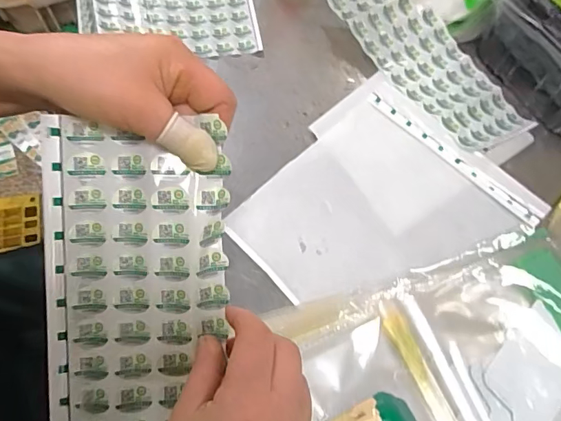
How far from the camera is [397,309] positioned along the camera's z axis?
40.5cm

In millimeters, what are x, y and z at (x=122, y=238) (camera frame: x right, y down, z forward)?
(-99, 17, 278)

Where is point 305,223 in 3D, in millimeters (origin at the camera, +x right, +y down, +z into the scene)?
(23, 12, 444)

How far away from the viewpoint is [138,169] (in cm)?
27.2

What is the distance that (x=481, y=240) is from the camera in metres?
0.46

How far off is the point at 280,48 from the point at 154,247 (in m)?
0.35

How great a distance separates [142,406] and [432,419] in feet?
0.73

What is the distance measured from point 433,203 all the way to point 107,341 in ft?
1.10

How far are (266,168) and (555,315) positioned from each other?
288 mm

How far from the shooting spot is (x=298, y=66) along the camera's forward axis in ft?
1.74

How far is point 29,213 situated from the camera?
1096mm

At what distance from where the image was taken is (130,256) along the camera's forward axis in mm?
280

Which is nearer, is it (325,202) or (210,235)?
(210,235)

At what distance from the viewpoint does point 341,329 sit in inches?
15.42

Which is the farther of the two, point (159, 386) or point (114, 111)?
point (159, 386)

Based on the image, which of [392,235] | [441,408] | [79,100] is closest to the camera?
[79,100]

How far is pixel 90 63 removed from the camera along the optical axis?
0.23m

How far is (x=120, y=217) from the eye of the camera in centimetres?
27.6

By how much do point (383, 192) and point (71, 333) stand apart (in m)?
0.31

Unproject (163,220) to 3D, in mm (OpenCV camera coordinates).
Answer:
(-73, 5, 274)

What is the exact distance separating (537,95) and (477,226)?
19.6 centimetres

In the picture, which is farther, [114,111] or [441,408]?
[441,408]

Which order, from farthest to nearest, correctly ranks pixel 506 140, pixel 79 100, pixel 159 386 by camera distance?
pixel 506 140, pixel 159 386, pixel 79 100
